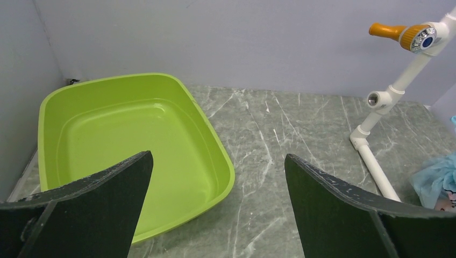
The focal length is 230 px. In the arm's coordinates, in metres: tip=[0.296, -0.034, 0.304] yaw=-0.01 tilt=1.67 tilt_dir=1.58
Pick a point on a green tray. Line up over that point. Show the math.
Green tray: at (124, 134)
Spot straight below the gripper: below the image
Offset right in the image ≈ -0.176 m
Offset up in the image ≈ 0.254 m
Image right, in the arm's axes = (cos(yaw), sin(yaw)) = (cos(-0.01), sin(-0.01)) = (1.000, -0.010)
Image up, in the arm's axes = (-sin(yaw), cos(yaw)) = (0.010, 1.000)
Move = offset right × image right + offset up × image up = -0.176 × (1.000, -0.010) + 0.254 × (0.010, 1.000) = (-0.173, 0.256) m
Target = tip + move = (0.296, -0.034) + (-0.173, 0.256) = (0.123, 0.222) m
Length of the move = √((-0.173)² + 0.256²) = 0.309 m
Lined up already (within 0.02 m)? 0.309 ≥ 0.02, so no
